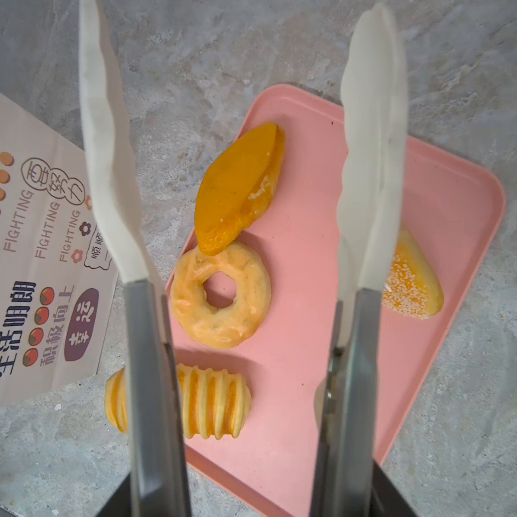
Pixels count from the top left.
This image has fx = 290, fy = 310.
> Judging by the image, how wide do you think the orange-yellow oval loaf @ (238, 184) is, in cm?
roughly 6.9 cm
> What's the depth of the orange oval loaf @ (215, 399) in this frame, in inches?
roughly 10.7 in
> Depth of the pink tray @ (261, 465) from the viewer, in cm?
roughly 30.1 cm
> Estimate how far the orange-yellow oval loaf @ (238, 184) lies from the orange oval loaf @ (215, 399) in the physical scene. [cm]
roughly 18.8 cm
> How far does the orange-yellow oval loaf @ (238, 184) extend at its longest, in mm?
roughly 117 mm
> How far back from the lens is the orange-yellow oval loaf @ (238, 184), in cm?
roughly 26.5 cm
